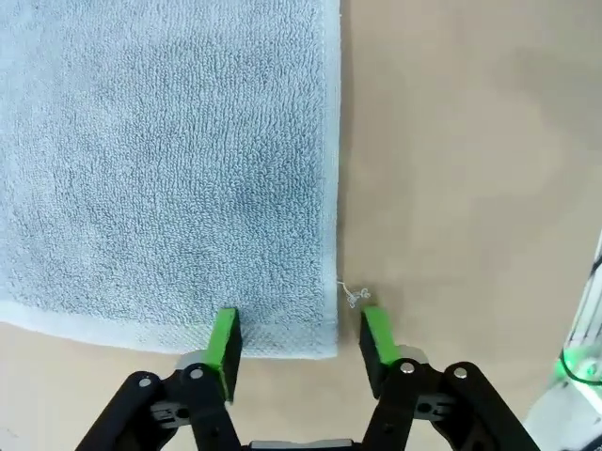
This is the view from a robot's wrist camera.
<question>How far away does the bare table located at (470, 141) sit from the point where this was shot (centimeters)? Tell me briefly.</question>
<answer>12.2 centimetres from the camera.</answer>
<question>I need to know which is nearer the camera, the surface at (201, 224) or the surface at (96, 349). Answer in a sentence.</question>
<answer>The surface at (201, 224) is closer to the camera.</answer>
<question>Work out how far the light blue towel located at (170, 169) is from the camera's viewpoint. Give it in centimeters. Tell me briefly.</question>
<answer>Roughly 13.1 centimetres from the viewpoint.</answer>
<question>At what distance from the camera does the surface at (80, 242) appear (centimeters)? Tell me briefly.</question>
<answer>14.5 centimetres.</answer>
<question>Could you estimate how far the surface at (301, 116) is from the camera (centimeters)? Tell me briefly.</question>
<answer>Depth: 12.3 centimetres.</answer>
<question>is the camera less than 20 centimetres away from the surface at (421, 241)
Write 1 for yes and 0 for no.</question>
<answer>1</answer>
